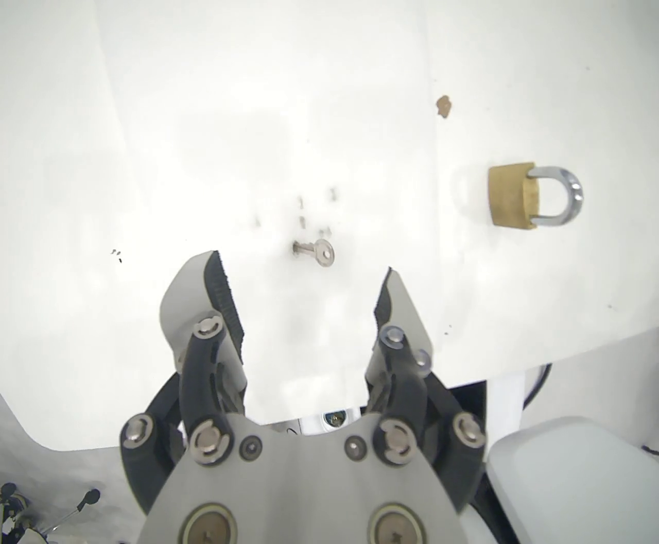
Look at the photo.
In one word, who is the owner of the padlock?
Indeterminable
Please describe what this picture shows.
The picture shows a two-fingered robotic gripper above a white surface on which a small metal key and a brass-coloured padlock with a silver shackle are lying.
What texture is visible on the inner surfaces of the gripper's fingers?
The inner surfaces of the fingers have a dark, ridged texture.
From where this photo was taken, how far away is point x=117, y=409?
8.4 inches
